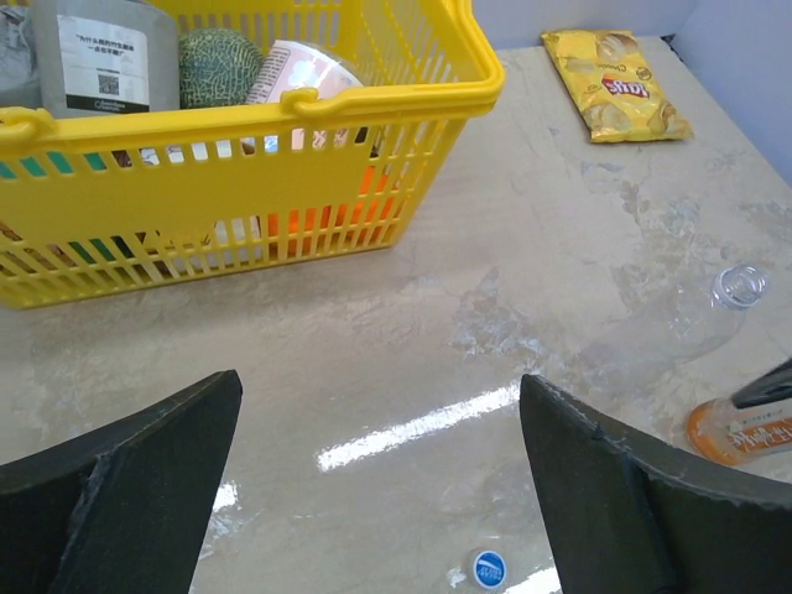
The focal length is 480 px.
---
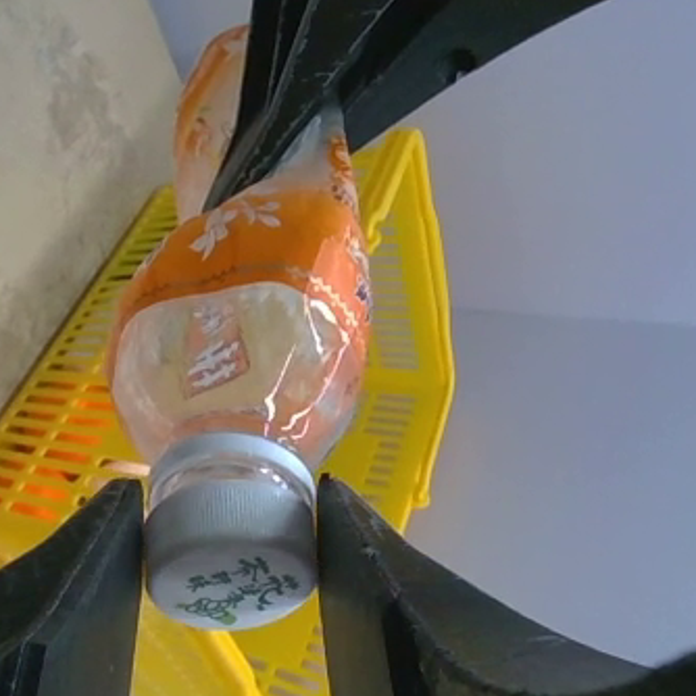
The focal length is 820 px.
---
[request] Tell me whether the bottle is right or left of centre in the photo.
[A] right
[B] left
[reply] B
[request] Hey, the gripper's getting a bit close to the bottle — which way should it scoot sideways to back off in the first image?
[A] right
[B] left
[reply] B
